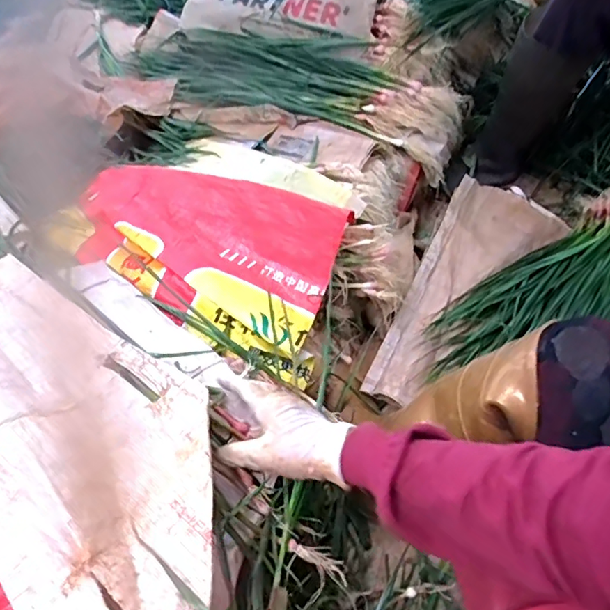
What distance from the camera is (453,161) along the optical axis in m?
1.131

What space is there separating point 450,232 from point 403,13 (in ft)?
1.343

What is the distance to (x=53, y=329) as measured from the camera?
0.547 m

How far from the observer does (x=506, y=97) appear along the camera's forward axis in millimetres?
1076

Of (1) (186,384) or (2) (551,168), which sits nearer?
(1) (186,384)

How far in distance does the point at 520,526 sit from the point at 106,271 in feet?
1.844

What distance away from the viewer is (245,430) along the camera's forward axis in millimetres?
565

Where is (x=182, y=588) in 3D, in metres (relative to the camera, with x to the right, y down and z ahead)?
(-0.090, 0.209, 0.383)

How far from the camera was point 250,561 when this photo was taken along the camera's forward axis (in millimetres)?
478

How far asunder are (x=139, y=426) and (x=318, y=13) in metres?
0.851

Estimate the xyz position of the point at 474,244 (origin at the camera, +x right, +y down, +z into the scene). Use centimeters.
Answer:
(31.0, -11.1, 95.3)

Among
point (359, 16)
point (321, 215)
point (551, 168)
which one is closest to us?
point (321, 215)

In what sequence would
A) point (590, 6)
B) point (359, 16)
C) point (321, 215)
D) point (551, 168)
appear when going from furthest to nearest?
point (551, 168)
point (359, 16)
point (590, 6)
point (321, 215)

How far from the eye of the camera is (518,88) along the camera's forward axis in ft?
3.423

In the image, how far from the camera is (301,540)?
511mm

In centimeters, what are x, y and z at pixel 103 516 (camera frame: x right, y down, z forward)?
(-16.0, 16.7, 41.3)

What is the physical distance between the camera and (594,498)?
0.332 metres

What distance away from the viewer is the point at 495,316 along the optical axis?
0.885 meters

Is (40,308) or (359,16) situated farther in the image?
(359,16)

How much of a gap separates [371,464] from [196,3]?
1034 millimetres

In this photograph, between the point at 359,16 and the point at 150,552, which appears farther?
the point at 359,16

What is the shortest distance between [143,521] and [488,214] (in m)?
0.834

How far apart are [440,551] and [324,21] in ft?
3.040
